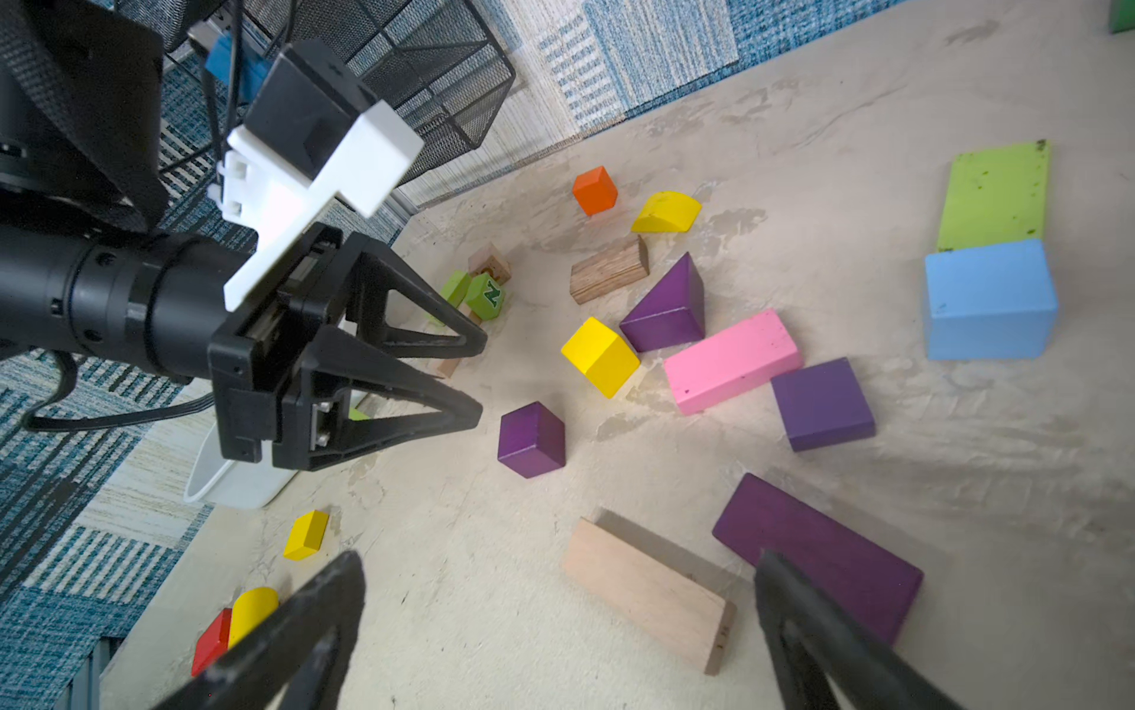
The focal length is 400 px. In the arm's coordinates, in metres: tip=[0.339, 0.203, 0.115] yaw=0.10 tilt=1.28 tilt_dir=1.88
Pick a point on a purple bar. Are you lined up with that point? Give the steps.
Purple bar: pixel (816, 553)
Where the gripper would land, going straight down: (693, 644)
Error right in the image ≈ 0.050 m
Error up in the image ≈ 0.021 m
Image right, in the arm's axes = (cos(yaw), sin(yaw)) = (cos(0.10), sin(0.10)) = (0.995, 0.100)
Image up, in the arm's axes = (-sin(yaw), cos(yaw)) = (-0.100, 0.995)
Move = error right × image right + error up × image up = 0.050 × (0.995, 0.100) + 0.021 × (-0.100, 0.995) = (0.048, 0.026) m
Target = tip + move = (0.339, 0.203) + (0.048, 0.026) = (0.387, 0.229) m
Length of the move = √(0.048² + 0.026²) = 0.055 m
Lined up (within 0.02 m)? 0.055 ≥ 0.02, so no
